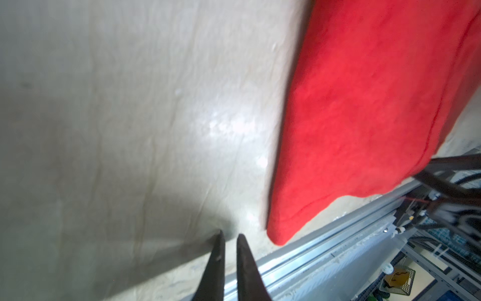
TCP vertical move in camera frame for the red cloth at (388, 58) ... up
distance from camera to the red cloth (metres) ... 0.084
the red cloth side-to-side offset relative to the gripper (metres; count left as positive) ... -0.079
